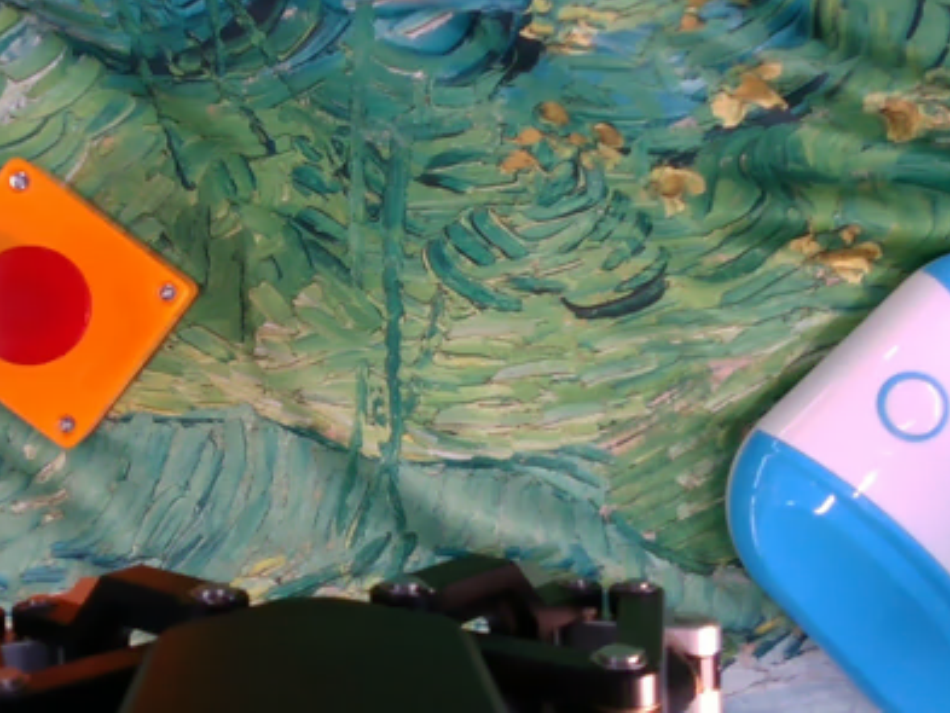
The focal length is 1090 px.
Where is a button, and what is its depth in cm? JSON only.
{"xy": [912, 400], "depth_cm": 41.7}
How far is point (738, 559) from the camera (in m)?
0.445
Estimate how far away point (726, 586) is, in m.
0.445
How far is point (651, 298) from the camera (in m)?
0.442
